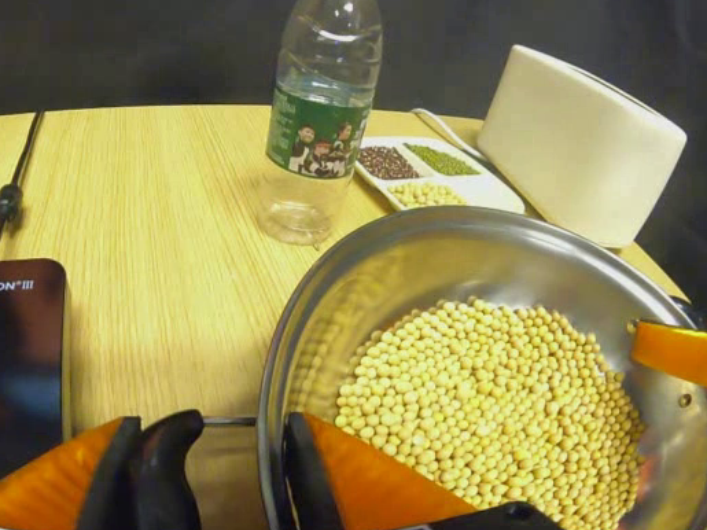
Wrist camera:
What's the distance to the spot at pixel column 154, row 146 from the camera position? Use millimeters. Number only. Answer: 361
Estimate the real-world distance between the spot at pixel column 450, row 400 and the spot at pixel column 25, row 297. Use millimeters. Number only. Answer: 201
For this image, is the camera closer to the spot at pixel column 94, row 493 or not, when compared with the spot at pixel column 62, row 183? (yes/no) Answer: Yes.
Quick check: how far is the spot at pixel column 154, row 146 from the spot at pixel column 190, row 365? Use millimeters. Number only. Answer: 265
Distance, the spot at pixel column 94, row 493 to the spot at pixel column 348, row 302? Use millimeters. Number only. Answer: 135
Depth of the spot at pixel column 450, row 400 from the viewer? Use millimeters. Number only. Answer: 201
